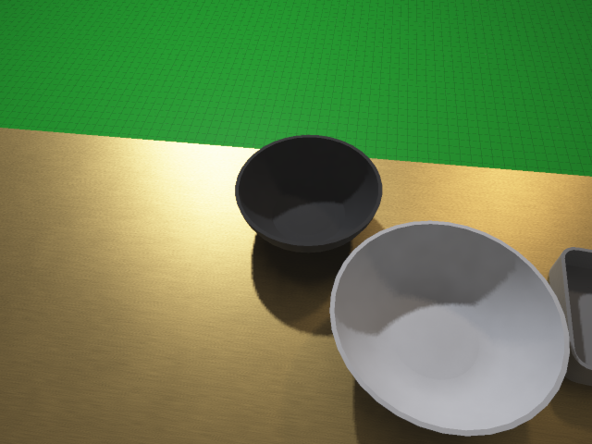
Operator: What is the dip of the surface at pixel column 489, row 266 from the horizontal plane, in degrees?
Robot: 53°.
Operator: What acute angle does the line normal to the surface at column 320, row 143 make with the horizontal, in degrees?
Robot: 14°.
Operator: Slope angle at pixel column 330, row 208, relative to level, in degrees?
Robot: 0°.
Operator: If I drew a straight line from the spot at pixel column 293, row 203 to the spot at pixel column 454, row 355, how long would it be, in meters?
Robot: 0.18 metres.
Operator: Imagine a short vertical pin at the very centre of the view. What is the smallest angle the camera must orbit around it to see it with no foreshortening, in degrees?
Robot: 53°.
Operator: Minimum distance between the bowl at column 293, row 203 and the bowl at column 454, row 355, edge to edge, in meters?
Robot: 0.01 metres.
